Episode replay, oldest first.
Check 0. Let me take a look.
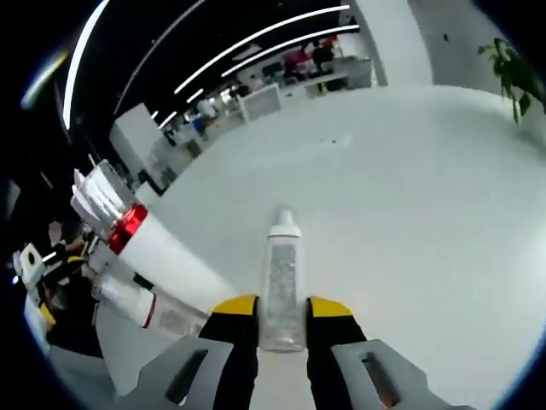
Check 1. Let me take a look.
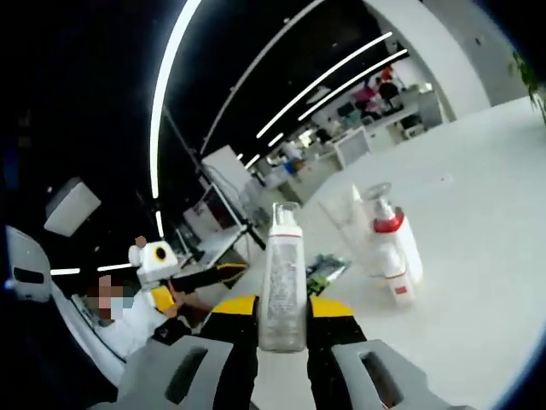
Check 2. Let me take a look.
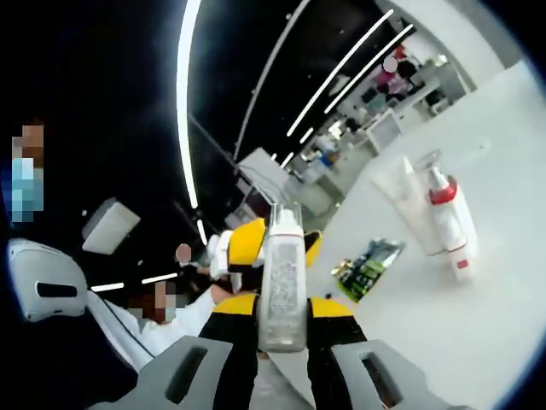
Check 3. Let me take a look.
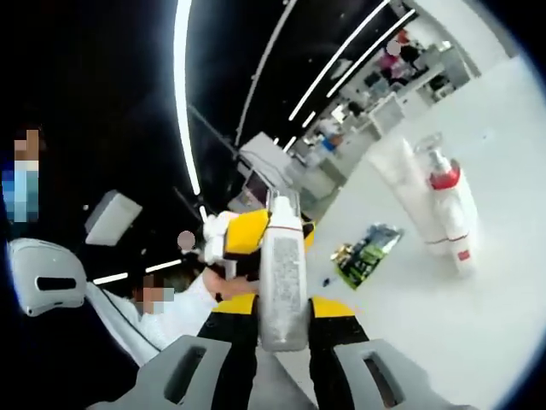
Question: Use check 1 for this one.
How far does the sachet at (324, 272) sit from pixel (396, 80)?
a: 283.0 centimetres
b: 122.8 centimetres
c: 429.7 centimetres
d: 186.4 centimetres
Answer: c

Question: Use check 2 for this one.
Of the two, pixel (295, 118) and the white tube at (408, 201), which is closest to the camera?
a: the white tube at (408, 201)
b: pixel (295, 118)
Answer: a

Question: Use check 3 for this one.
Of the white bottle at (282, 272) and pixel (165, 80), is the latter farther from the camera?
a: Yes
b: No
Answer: a

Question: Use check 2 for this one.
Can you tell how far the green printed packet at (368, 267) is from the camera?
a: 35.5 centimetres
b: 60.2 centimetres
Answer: a

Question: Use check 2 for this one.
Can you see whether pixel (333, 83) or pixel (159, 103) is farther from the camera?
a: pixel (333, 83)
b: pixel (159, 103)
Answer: a

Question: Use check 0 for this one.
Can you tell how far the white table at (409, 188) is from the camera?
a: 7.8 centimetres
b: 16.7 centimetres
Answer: b

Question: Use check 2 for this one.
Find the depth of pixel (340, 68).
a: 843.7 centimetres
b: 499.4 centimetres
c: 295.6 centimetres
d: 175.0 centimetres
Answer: c

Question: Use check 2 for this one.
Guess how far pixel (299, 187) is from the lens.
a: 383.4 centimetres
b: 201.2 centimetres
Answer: a

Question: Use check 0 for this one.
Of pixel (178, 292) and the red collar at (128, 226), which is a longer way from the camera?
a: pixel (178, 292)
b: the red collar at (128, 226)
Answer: a

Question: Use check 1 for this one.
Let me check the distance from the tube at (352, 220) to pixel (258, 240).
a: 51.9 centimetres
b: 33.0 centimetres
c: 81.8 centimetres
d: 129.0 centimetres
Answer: c

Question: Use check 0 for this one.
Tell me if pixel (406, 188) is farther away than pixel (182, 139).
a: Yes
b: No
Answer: b

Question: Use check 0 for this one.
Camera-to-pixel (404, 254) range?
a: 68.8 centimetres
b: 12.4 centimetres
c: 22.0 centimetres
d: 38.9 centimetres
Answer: b

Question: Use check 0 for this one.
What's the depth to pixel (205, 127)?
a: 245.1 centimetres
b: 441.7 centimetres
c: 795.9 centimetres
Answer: a

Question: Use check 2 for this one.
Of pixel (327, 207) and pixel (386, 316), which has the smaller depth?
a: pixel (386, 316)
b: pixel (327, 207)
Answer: a

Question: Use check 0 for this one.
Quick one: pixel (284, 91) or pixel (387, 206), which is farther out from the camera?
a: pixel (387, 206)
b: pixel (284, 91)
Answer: b

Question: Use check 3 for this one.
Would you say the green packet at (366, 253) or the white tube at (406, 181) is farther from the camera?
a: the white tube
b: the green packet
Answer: b

